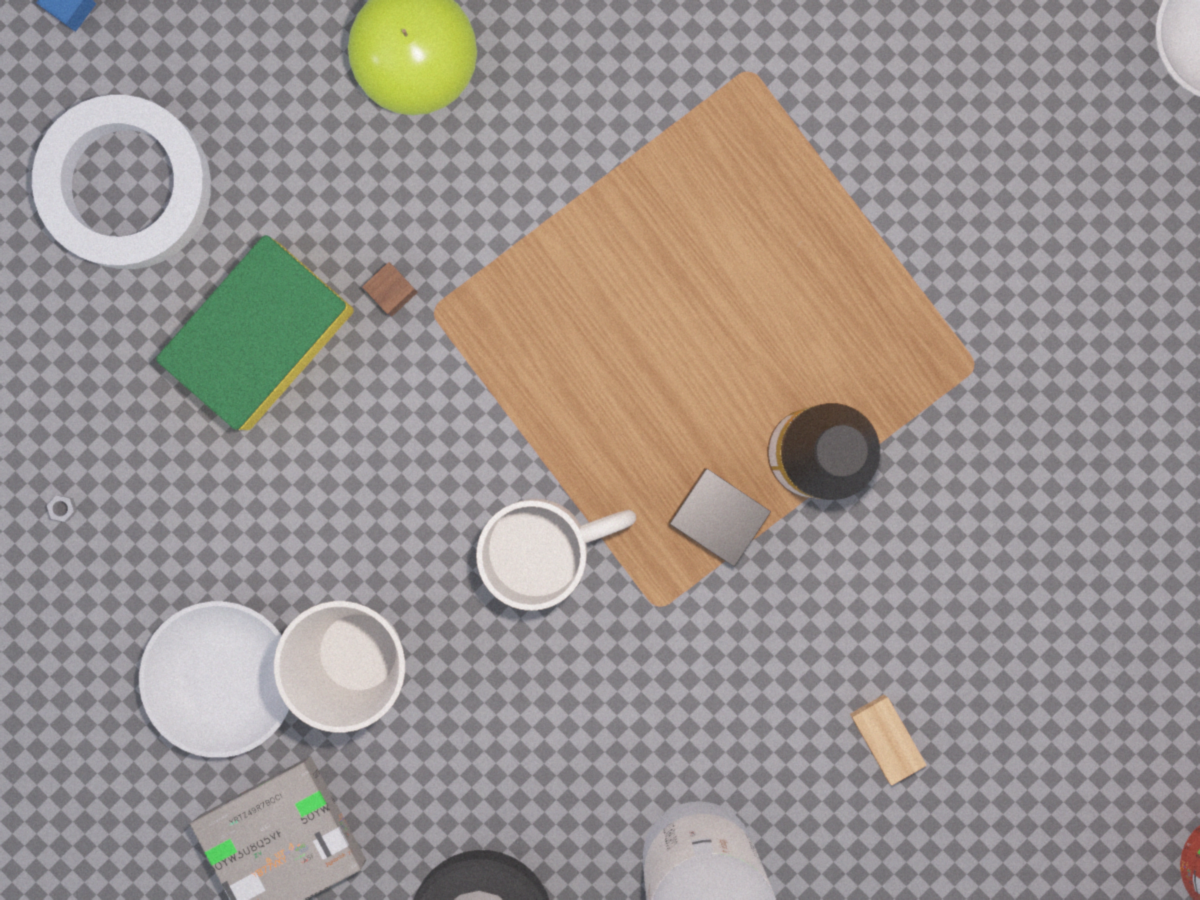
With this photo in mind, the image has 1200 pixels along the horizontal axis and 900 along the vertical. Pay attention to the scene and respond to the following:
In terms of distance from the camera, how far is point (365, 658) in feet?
3.660

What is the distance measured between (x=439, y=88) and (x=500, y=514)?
277 millimetres

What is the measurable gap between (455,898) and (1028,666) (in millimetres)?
414

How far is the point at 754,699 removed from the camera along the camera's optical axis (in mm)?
1119

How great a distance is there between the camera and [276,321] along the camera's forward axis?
1083mm

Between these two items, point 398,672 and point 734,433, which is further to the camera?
point 734,433

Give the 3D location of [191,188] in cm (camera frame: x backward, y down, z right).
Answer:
(-109.8, -17.4, -27.2)

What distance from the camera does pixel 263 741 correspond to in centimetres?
109.6

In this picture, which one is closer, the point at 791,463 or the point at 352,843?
the point at 791,463

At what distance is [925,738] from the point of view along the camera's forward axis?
3.672 ft

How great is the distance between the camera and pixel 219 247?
3.681 feet

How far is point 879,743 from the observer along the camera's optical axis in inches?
43.48

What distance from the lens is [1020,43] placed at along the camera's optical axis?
112.3 centimetres

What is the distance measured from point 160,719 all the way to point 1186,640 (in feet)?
2.271

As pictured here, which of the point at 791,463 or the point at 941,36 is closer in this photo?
the point at 791,463

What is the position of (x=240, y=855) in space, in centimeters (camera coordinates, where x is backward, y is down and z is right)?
(-109.0, 26.8, -23.7)

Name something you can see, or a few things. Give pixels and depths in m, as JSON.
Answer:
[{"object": "box", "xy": [280, 838], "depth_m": 1.090}, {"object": "cup", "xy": [339, 666], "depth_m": 1.115}]

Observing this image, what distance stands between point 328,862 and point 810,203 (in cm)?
54.6
